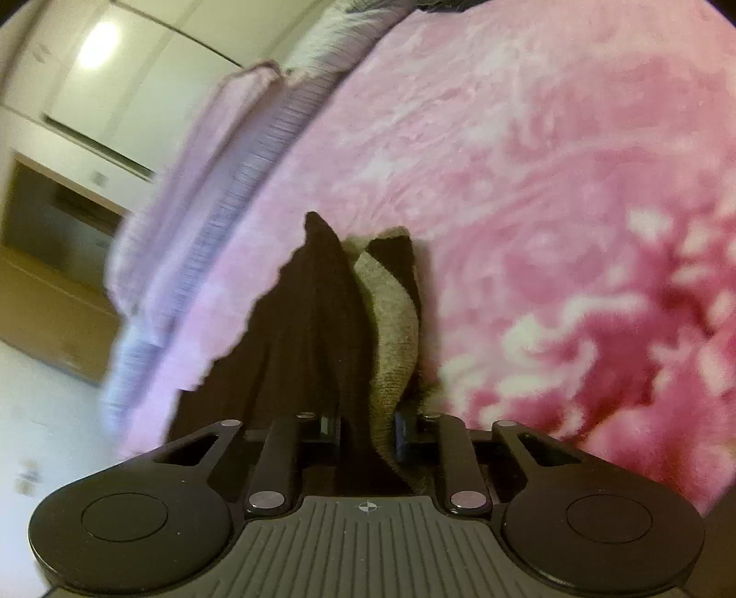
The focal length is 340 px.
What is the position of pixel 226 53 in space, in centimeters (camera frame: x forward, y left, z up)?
(144.7, 82.6, 158.9)

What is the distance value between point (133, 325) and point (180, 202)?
0.461 meters

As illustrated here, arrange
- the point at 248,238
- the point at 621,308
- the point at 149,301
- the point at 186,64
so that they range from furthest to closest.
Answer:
1. the point at 186,64
2. the point at 149,301
3. the point at 248,238
4. the point at 621,308

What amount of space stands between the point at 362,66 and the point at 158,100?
1.759 m

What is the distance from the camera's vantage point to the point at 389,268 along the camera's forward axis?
0.593ft

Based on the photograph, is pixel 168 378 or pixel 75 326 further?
pixel 75 326

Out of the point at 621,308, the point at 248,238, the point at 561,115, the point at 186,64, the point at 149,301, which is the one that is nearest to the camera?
the point at 621,308

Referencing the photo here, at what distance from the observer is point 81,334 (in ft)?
5.401

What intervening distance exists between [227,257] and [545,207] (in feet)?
2.220

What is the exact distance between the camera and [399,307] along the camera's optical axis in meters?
0.163

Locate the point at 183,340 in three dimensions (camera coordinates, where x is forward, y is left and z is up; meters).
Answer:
(0.744, 0.441, -0.054)

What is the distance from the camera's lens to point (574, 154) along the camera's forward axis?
134 millimetres

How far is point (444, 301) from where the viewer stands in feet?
0.555

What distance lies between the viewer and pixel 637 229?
0.324 feet

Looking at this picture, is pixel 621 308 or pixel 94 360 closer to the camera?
pixel 621 308

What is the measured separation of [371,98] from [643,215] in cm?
46.1

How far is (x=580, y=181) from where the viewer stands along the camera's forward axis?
0.417 ft

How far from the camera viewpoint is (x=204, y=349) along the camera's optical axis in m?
0.558

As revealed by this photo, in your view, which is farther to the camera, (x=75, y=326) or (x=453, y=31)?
(x=75, y=326)

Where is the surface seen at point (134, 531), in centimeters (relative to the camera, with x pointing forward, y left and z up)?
(4.0, 4.0, -3.7)

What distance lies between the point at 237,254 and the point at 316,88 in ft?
1.304

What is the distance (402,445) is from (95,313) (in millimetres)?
2560

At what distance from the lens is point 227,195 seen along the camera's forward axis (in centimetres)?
70.0
